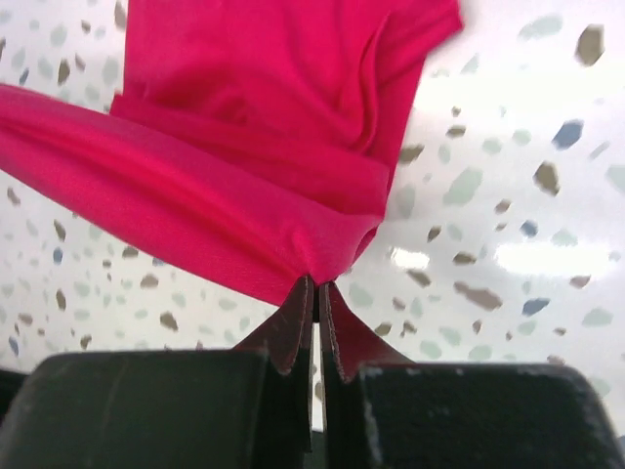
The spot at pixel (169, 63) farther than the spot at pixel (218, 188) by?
~4.4 inches.
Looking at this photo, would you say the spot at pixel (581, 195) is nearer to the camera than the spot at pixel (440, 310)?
Yes.
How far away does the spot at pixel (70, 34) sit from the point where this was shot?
~12.0 inches.
